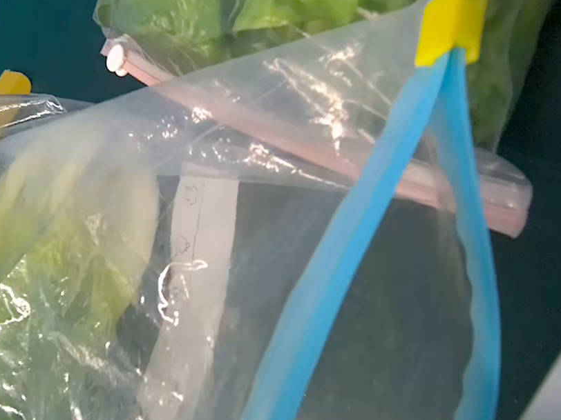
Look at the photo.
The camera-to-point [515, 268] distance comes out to 0.197 metres.
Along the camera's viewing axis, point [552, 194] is 0.197 metres out.
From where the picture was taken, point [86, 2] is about 0.409 metres away.
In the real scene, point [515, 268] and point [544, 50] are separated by 0.079 metres, point to point.
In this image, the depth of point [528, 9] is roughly 0.184 metres.
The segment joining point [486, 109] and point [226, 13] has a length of 0.101 metres.
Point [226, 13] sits 0.196 metres from the camera.
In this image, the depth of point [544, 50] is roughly 0.211 metres.
